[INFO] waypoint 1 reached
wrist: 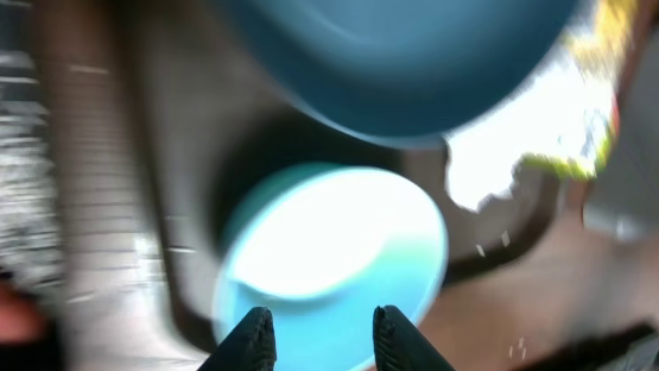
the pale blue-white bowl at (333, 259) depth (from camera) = 0.23m
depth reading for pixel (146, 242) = 0.18m
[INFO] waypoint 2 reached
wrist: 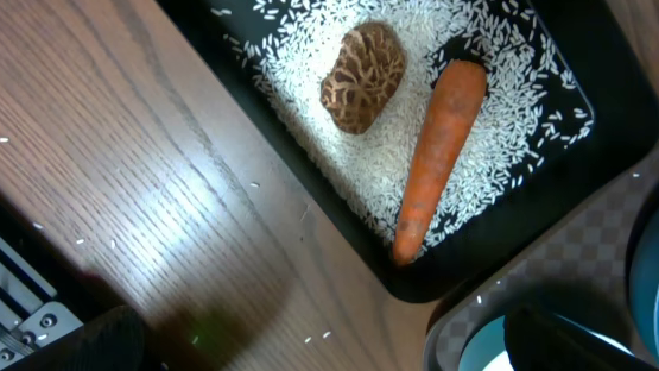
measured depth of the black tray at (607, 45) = 0.21m
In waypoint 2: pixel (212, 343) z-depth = 0.28m
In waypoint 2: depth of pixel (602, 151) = 0.25m
